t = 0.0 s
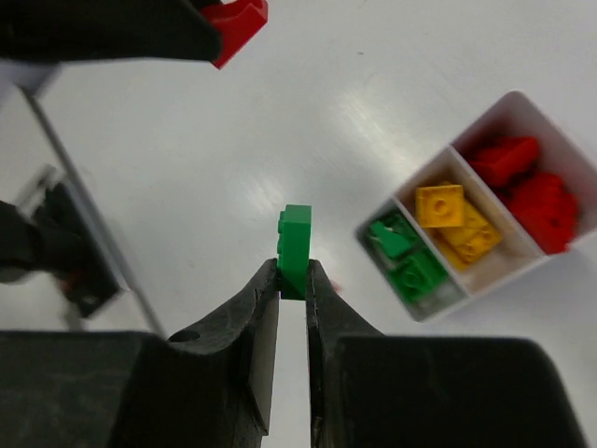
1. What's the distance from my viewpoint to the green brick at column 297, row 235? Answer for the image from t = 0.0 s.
5.1 inches
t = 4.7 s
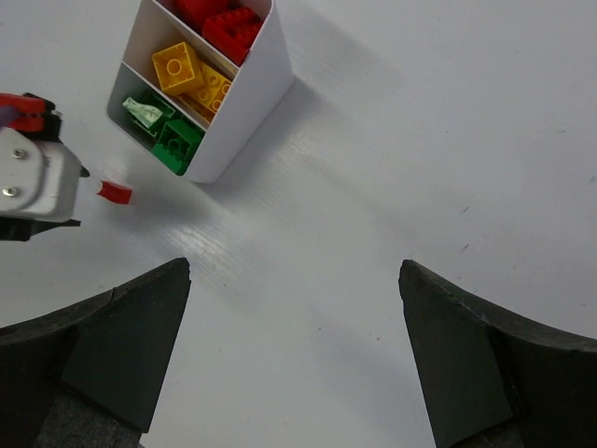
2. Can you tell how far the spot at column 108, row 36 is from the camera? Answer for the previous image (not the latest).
5.3 inches
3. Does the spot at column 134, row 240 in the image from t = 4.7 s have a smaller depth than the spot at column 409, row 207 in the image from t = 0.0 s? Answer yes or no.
No
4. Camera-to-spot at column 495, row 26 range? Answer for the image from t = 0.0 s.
13.4 inches
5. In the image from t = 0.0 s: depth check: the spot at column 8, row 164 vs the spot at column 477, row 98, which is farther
The spot at column 8, row 164
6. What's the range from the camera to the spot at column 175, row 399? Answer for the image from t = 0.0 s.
1.7 inches
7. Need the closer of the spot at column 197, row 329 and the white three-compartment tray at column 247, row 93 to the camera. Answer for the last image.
The white three-compartment tray at column 247, row 93
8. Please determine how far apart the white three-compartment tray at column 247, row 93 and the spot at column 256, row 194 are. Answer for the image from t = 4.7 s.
4.3 inches
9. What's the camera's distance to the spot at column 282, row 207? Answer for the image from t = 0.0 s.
16.2 inches
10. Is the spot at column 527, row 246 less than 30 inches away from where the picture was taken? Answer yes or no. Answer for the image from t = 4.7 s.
Yes
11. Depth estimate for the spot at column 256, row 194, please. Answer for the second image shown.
14.7 inches
